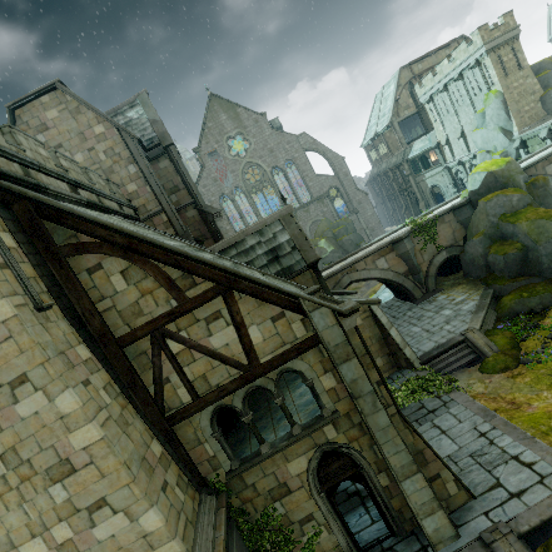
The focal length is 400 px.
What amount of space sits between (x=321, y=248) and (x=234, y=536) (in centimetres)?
4878

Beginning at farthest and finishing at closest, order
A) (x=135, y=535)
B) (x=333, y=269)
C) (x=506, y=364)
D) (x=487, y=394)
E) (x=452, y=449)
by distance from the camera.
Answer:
(x=333, y=269) → (x=506, y=364) → (x=487, y=394) → (x=452, y=449) → (x=135, y=535)

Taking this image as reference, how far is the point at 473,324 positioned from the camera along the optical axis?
2140 centimetres

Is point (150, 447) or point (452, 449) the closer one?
point (150, 447)

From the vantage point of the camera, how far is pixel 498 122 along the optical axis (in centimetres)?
4106

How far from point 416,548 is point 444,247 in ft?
74.0

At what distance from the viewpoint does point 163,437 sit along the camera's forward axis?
10.2 meters

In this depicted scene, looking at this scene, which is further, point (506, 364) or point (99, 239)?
point (506, 364)

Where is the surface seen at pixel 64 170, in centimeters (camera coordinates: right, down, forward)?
(-763, -374, 1484)

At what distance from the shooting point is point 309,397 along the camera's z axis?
43.8 ft

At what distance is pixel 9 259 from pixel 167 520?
6409mm

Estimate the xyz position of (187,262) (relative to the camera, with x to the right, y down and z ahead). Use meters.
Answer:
(-2.21, -0.31, 10.06)

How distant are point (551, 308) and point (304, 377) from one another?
17.8 m

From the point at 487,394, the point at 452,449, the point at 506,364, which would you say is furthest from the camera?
the point at 506,364

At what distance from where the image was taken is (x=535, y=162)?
96.2ft

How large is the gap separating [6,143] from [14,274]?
192 inches

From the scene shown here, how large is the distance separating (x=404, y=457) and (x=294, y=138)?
56.2 metres

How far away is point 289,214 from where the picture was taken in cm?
2170

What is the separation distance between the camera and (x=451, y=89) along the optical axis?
47.0 m

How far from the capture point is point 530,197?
25.1 metres

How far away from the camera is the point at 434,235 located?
28902 millimetres

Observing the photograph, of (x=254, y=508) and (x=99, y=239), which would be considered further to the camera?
(x=254, y=508)

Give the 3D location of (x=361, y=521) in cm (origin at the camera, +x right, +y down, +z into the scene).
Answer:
(275, 796, 1247)
